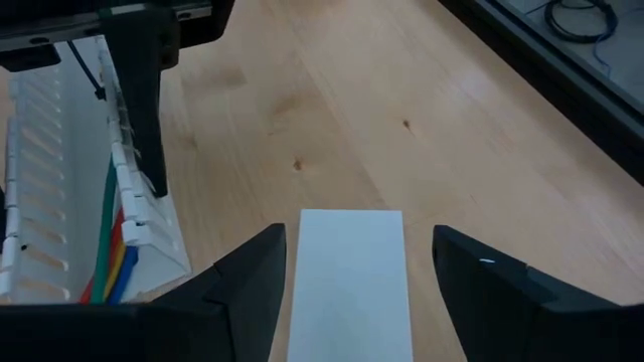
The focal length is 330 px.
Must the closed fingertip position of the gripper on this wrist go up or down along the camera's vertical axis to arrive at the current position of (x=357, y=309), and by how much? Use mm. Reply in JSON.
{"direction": "down", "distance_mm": 40}

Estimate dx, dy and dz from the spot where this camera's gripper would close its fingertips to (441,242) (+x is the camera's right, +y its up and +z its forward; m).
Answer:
(0.023, 0.002, -0.017)

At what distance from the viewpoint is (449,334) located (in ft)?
0.47

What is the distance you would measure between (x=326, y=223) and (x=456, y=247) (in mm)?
96

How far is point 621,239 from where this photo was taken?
0.16 m

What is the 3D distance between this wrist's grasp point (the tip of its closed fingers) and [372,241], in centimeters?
6.1

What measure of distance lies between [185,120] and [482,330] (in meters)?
0.21

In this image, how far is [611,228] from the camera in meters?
0.17

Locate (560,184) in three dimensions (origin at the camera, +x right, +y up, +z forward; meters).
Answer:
(0.131, -0.001, 0.180)

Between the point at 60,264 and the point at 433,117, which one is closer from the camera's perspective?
the point at 60,264

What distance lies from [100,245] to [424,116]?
0.20 m

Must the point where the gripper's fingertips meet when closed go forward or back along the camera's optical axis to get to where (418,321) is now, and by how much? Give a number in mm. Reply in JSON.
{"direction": "forward", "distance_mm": 38}

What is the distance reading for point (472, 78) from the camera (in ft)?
0.74

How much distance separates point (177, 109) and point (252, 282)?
19.1 cm

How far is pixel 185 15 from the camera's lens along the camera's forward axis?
155 millimetres

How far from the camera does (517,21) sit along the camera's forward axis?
0.23 meters

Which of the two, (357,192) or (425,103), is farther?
(425,103)

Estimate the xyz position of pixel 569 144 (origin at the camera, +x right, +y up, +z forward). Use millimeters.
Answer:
(146, 23, 194)

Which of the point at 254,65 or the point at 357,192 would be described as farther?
the point at 254,65

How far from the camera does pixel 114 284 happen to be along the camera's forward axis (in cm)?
14.9

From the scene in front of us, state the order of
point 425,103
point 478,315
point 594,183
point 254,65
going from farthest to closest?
point 254,65
point 425,103
point 594,183
point 478,315

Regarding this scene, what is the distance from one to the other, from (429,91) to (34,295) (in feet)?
0.77

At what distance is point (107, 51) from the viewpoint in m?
0.18

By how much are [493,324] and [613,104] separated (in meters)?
0.19

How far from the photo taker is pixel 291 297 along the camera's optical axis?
0.16 m

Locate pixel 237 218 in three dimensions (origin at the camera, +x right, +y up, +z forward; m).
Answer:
(-0.047, -0.020, 0.179)

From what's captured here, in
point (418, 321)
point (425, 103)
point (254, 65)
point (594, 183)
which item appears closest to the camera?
point (418, 321)
